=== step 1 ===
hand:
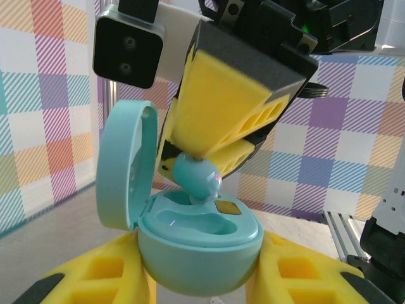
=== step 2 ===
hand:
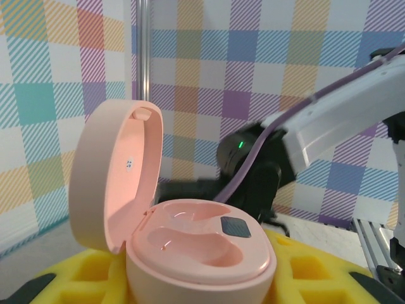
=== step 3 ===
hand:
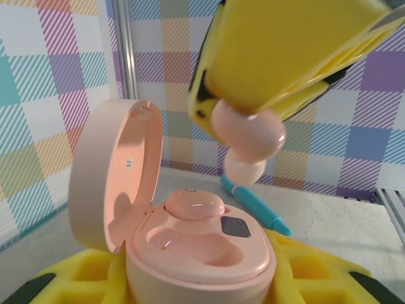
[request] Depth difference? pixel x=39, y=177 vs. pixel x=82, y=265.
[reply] Approx. 49.1 cm
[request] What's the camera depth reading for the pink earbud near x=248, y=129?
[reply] Approx. 6.2 cm
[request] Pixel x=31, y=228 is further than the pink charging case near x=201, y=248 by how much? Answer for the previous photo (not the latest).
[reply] Approx. 51.7 cm
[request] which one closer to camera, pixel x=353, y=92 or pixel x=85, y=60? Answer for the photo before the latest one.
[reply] Pixel x=353, y=92
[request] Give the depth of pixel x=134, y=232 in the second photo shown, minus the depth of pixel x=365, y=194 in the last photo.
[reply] -59.9 cm
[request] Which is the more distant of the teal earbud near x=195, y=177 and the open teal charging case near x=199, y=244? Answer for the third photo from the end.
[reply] The teal earbud
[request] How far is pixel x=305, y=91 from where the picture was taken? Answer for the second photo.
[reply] Approx. 71.0 cm
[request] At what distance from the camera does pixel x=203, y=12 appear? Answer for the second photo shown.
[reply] Approx. 75.6 cm
